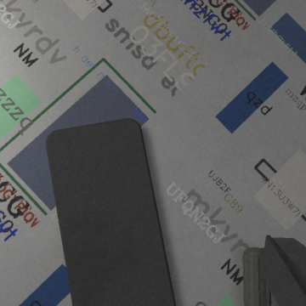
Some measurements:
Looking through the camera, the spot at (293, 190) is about 385 mm away.
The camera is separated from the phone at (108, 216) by 354 mm.
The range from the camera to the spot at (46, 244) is 352 mm.
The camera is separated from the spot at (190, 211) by 371 mm.
